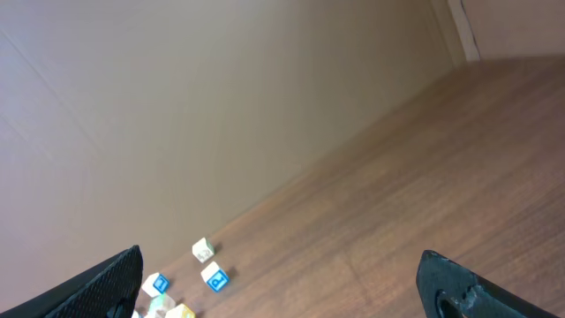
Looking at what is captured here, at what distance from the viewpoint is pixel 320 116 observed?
2.078 ft

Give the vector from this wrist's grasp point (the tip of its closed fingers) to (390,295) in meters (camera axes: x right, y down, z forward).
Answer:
(0.115, 0.107, 0.199)

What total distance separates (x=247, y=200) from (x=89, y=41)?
1.421 feet

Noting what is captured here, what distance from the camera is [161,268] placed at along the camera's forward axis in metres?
0.66

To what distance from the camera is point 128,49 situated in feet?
1.74

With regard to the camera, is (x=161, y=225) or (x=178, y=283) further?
(x=161, y=225)

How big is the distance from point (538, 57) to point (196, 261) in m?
0.75

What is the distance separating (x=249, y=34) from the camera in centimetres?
56.3

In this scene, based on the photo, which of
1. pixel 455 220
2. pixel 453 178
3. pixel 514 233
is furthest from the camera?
pixel 453 178

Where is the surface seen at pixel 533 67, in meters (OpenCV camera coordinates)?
(0.437, -0.156, 0.488)

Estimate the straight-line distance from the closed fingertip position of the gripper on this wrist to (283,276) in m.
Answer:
0.34

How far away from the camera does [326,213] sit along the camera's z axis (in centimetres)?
47.8

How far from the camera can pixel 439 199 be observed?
364 millimetres

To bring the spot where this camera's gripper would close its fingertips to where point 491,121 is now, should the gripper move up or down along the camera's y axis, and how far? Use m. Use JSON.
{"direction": "up", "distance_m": 0.091}

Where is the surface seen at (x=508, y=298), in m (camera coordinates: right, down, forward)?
(0.051, 0.031, 0.063)

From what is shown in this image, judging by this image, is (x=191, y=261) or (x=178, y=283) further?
(x=191, y=261)

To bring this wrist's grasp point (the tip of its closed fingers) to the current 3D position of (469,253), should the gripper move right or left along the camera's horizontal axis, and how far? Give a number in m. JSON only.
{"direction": "right", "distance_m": 0.190}

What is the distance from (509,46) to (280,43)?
1.471ft

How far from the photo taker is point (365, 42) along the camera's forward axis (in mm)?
609

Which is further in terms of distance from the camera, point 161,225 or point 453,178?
point 161,225

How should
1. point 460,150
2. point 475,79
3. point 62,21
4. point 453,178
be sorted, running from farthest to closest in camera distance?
point 475,79
point 62,21
point 460,150
point 453,178

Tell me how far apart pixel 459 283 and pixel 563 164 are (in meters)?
0.35

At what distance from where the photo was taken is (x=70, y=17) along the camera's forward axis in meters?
0.50

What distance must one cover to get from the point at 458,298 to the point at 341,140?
0.60m

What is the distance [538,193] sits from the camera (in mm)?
295

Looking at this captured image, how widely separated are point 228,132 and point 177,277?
1.027 feet

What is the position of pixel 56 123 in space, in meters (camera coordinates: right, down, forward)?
(-0.425, -0.067, 0.540)
